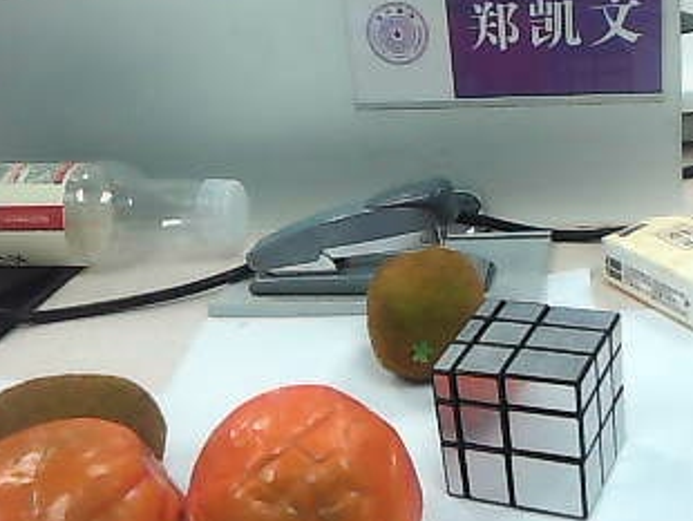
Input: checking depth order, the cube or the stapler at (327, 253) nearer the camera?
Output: cube
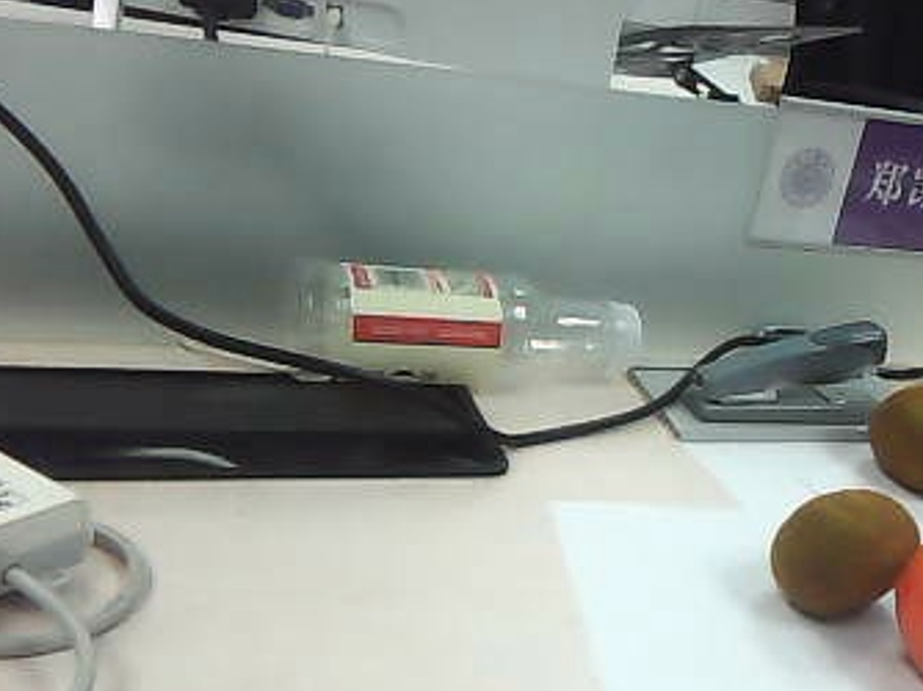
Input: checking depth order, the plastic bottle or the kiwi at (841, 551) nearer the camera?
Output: kiwi
